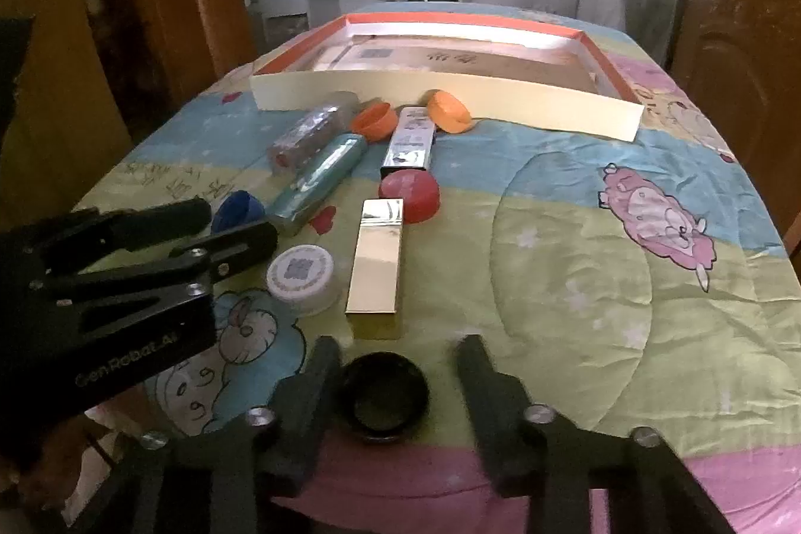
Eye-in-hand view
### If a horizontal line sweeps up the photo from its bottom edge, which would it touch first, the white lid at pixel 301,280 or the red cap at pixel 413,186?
The white lid.

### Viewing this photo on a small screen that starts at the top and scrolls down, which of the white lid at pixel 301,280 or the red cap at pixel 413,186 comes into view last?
The white lid.

